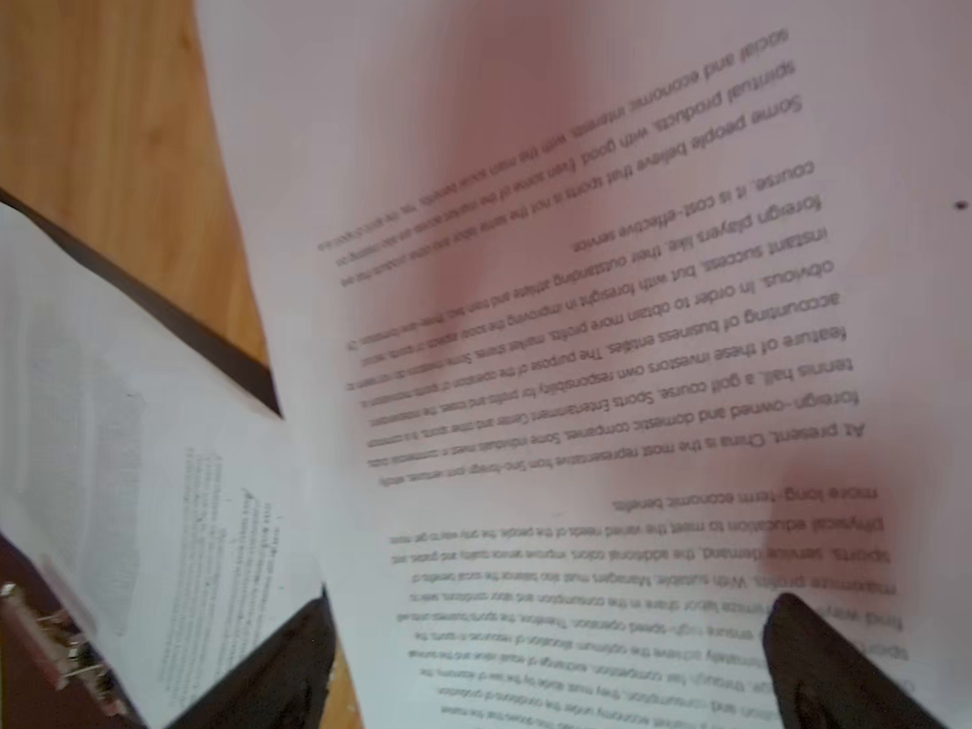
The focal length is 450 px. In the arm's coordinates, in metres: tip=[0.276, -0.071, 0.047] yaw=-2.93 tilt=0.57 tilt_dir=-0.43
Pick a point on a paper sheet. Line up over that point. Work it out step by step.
Paper sheet: at (669, 276)
Spot straight below the gripper: (603, 542)
Gap right in the picture ~ 0.015 m
Gap up in the picture ~ 0.067 m
Picture right, in the arm's axes = (cos(yaw), sin(yaw)) = (cos(-2.93), sin(-2.93)) = (-0.978, -0.210)
Picture up, in the arm's axes = (-sin(yaw), cos(yaw)) = (0.210, -0.978)
Move = gap right * picture right + gap up * picture up = 0.015 * (-0.978, -0.210) + 0.067 * (0.210, -0.978) = (-0.001, -0.069) m
New position = tip + move = (0.276, -0.071) + (-0.001, -0.069) = (0.275, -0.140) m
Length of the move = sqrt((-0.001)**2 + (-0.069)**2) = 0.069 m
Lined up to begin with (within 0.02 m)? 0.069 >= 0.02, so no
